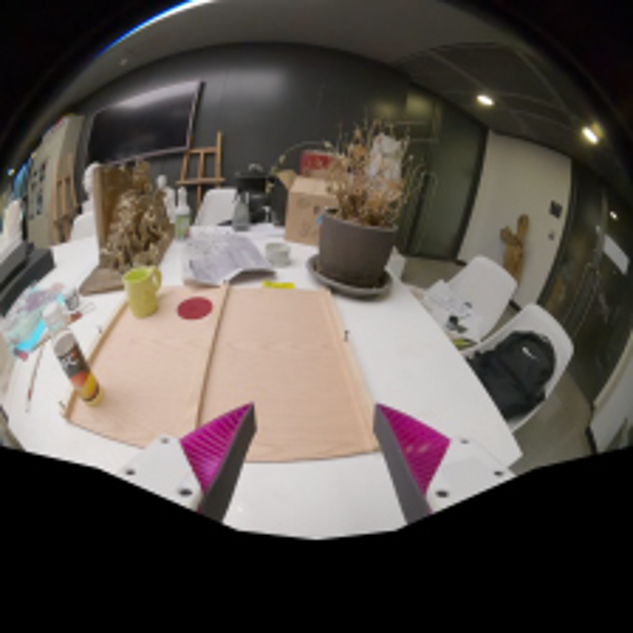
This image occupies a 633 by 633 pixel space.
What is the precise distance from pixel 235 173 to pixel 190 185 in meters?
0.644

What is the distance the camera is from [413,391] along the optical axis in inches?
17.02

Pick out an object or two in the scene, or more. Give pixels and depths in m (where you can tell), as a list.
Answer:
- yellow-green cup [142, 286]: 0.441 m
- orange band [77, 374]
- round red coaster [196, 306]: 0.539 m
- white table [425, 354]: 0.530 m
- large potted plant [357, 241]: 0.609 m
- dried plant arrangement [368, 185]: 0.636 m

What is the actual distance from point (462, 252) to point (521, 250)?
4.807ft

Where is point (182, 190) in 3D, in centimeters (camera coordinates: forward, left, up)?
(75.7, 52.5, 48.1)

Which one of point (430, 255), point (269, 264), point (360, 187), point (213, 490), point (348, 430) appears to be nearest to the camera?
point (213, 490)

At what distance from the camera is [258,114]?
1.797 meters

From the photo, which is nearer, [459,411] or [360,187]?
[459,411]

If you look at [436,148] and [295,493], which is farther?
[436,148]

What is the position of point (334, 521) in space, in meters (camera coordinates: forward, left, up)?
(0.226, -0.021, -0.259)

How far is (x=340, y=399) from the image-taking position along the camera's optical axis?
1.298 ft

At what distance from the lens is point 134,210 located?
1.979 ft

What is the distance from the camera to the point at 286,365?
442 mm

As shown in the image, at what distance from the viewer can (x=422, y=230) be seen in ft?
10.979

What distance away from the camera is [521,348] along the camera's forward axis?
31.27 inches

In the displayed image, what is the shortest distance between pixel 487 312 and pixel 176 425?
1.456 m

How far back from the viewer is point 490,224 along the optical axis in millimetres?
3030

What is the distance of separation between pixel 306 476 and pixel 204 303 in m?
0.448
